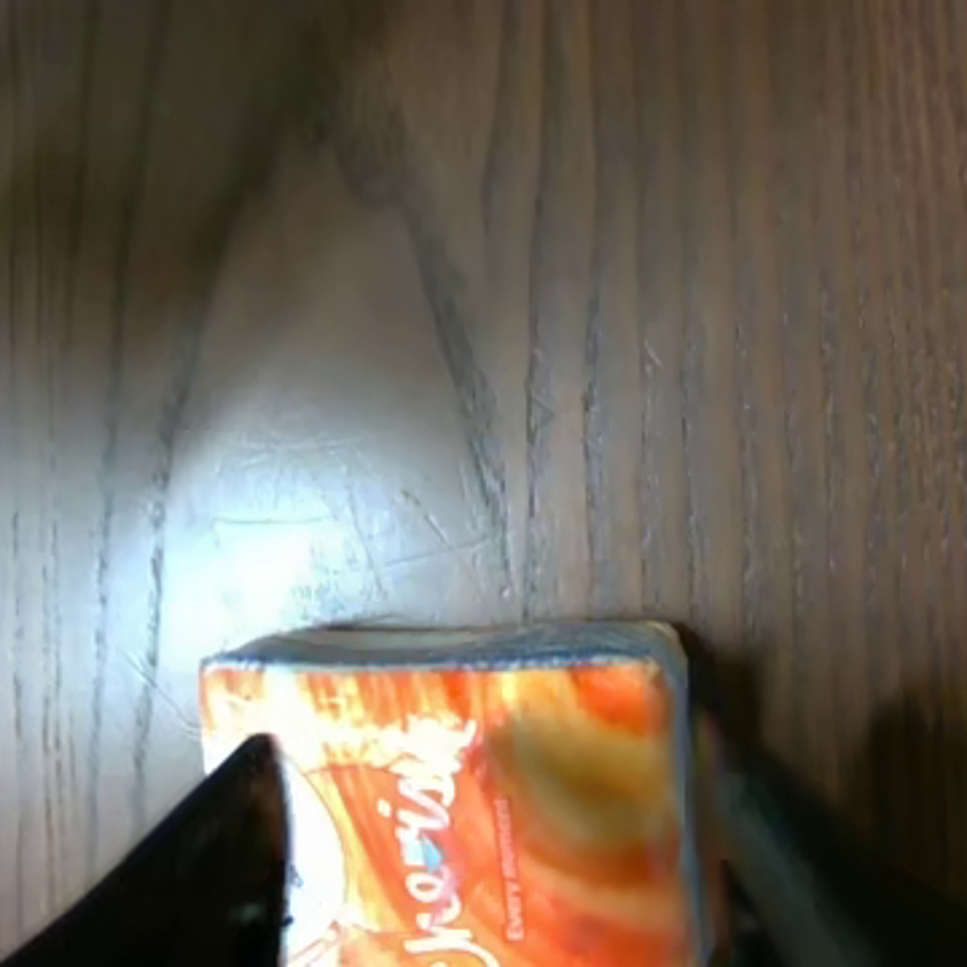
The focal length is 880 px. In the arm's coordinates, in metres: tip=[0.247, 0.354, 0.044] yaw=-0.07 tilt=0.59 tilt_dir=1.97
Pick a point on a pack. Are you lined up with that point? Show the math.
Pack: at (471, 780)
Going straight down, the gripper lands at: (518, 750)
Gap right in the image ≈ -0.007 m
Gap up in the image ≈ -0.004 m
Image right, in the arm's axes = (cos(yaw), sin(yaw)) = (cos(-0.07), sin(-0.07)) = (0.998, -0.070)
Image up, in the arm's axes = (-sin(yaw), cos(yaw)) = (0.070, 0.998)
Move = gap right × image right + gap up × image up = -0.007 × (0.998, -0.070) + (-0.004) × (0.070, 0.998) = (-0.007, -0.004) m
New position = tip + move = (0.247, 0.354) + (-0.007, -0.004) = (0.240, 0.350) m
Length of the move = √((-0.007)² + (-0.004)²) = 0.008 m
Lined up (within 0.02 m)? 0.008 < 0.02, so yes
